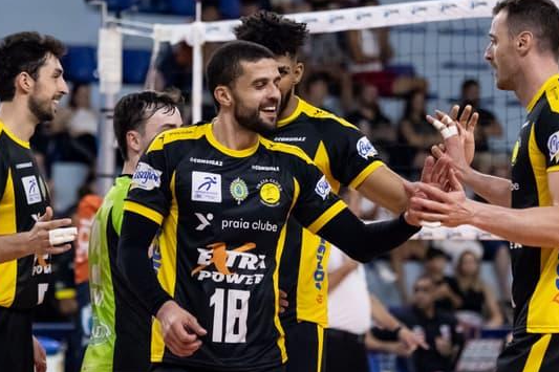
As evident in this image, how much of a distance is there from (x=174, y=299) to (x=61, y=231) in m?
0.58

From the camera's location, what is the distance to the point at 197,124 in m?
5.52

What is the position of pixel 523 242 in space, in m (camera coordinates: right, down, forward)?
(0.90, 0.21, 4.97)

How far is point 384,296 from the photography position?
1495 cm

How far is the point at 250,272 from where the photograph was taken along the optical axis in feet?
16.9

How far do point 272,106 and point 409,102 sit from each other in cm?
1094

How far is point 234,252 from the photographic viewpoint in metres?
5.12

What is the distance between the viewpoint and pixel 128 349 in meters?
5.90

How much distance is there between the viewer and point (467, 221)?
4.99 meters

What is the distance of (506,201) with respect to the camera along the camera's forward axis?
18.8 feet

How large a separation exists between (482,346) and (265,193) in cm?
745

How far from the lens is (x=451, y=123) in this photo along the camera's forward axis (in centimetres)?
559

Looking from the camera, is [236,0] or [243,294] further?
[236,0]

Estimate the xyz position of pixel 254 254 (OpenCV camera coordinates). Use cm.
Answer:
(-10, 26, 515)

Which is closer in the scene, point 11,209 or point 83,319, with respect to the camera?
point 11,209

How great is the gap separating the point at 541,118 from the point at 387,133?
10.3m

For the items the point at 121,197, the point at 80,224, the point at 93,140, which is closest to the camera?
the point at 121,197

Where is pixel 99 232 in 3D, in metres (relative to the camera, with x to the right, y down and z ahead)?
(-0.82, 0.21, 6.17)

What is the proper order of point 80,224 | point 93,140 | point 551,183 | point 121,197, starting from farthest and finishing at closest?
point 93,140
point 80,224
point 121,197
point 551,183

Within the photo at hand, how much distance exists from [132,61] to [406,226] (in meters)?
11.5

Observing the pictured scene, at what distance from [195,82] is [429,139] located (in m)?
7.19

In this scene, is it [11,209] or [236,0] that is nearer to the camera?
[11,209]

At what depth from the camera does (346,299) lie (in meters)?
9.40
